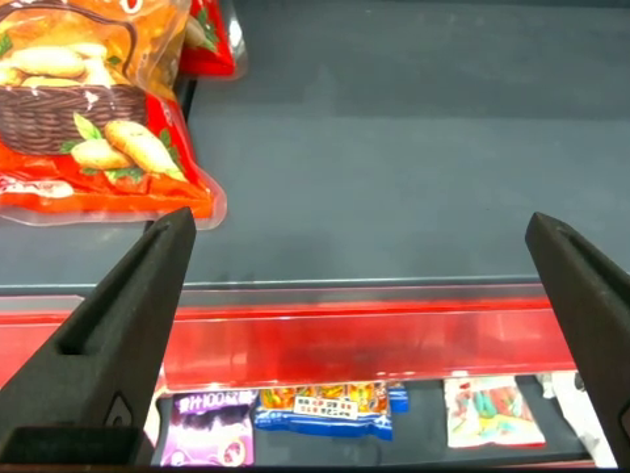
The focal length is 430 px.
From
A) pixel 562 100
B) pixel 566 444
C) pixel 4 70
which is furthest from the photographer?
pixel 566 444

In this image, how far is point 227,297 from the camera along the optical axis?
0.182 meters

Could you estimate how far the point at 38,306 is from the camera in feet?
0.578

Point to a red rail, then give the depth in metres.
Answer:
(345,343), 0.184 metres

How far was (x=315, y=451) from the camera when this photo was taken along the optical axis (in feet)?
1.597

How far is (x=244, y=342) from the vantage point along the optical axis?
181mm

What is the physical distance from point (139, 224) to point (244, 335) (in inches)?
2.90

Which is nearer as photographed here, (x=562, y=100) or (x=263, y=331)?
(x=263, y=331)

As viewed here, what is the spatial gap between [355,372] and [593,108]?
0.792 ft

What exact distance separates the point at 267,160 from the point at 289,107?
5.2cm

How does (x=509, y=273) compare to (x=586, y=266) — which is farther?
(x=509, y=273)

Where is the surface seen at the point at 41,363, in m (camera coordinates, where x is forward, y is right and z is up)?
(0.076, -0.048, -0.022)

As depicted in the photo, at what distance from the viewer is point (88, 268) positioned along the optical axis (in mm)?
186

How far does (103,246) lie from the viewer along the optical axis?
194 mm

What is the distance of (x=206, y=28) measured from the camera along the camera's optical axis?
0.841ft

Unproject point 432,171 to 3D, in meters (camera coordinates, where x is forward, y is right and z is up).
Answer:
(0.235, 0.065, 0.036)

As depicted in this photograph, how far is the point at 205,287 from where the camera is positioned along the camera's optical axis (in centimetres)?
18.2

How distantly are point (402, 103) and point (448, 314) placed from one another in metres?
0.152
